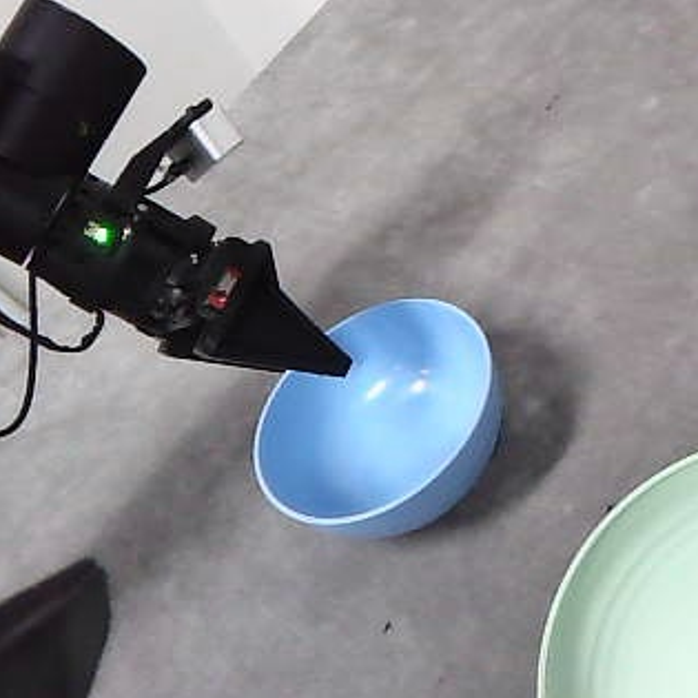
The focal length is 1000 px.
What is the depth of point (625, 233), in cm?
57.6
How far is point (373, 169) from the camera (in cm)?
72.9
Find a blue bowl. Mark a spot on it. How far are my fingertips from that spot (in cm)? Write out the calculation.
Where the fingertips would meet: pixel (482, 589), depth ≈ 12.3 cm
Blue bowl: pixel (364, 453), depth ≈ 53.5 cm
Forward = object depth − fingertip depth = 53.5 − 12.3 = 41.2 cm
Right of the fingertips ≈ -6.0 cm
Down from the fingertips ≈ 2.6 cm
Total distance = √(forward² + right² + down²) = √(41.2² + (-6.0)² + 2.6²) = 41.7 cm
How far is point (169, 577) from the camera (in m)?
0.563
